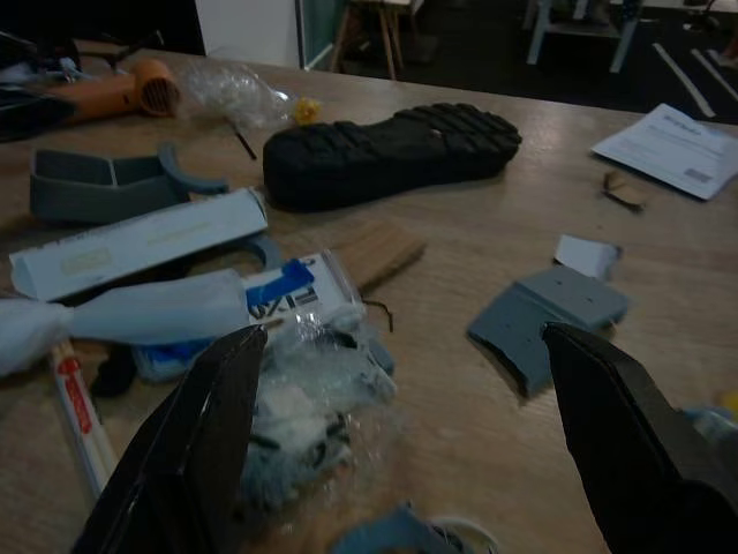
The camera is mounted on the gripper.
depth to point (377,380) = 0.197m
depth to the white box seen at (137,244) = 0.255m
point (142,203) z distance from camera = 0.311m
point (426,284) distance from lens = 0.258m
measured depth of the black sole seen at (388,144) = 0.317m
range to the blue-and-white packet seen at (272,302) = 0.227m
